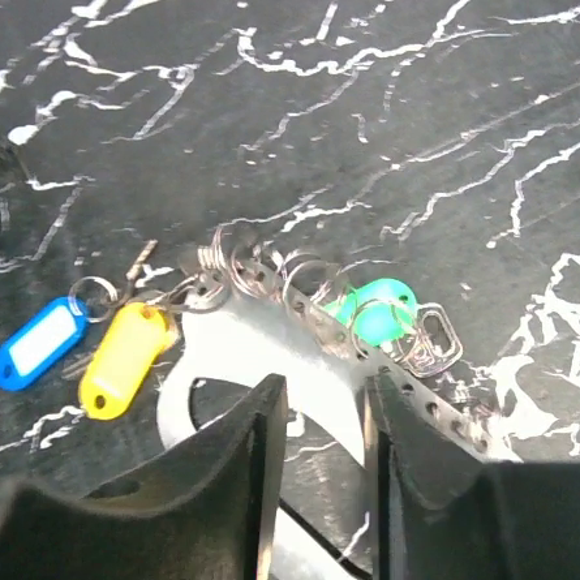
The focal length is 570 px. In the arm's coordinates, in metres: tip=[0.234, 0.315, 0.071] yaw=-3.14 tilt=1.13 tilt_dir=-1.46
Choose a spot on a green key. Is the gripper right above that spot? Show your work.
Green key: pixel (385, 296)
Spot straight below the gripper: (363, 404)
Offset right in the image ≈ 0.009 m
Offset up in the image ≈ 0.039 m
Image right, in the arm's axes = (cos(yaw), sin(yaw)) = (cos(-3.14), sin(-3.14)) = (-1.000, -0.002)
Image up, in the arm's axes = (-sin(yaw), cos(yaw)) = (0.002, -1.000)
Move = offset right · image right + offset up · image up = 0.009 · (-1.000, -0.002) + 0.039 · (0.002, -1.000) = (-0.009, -0.039) m
New position = tip + move = (0.234, 0.315) + (-0.009, -0.039) = (0.225, 0.276) m
Distance to move = √((-0.009)² + (-0.039)²) = 0.040 m
Lined up (within 0.02 m)? 0.040 ≥ 0.02, so no
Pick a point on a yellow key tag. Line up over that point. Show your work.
Yellow key tag: pixel (142, 333)
Spot straight below the gripper: (363, 404)
Offset right in the image ≈ -0.085 m
Offset up in the image ≈ 0.029 m
Image right, in the arm's axes = (cos(yaw), sin(yaw)) = (cos(-3.14), sin(-3.14)) = (-1.000, -0.002)
Image up, in the arm's axes = (-sin(yaw), cos(yaw)) = (0.002, -1.000)
Move = offset right · image right + offset up · image up = -0.085 · (-1.000, -0.002) + 0.029 · (0.002, -1.000) = (0.085, -0.029) m
New position = tip + move = (0.234, 0.315) + (0.085, -0.029) = (0.319, 0.286) m
Distance to move = √(0.085² + (-0.029)²) = 0.090 m
Lined up to begin with (within 0.02 m)? 0.090 ≥ 0.02, so no
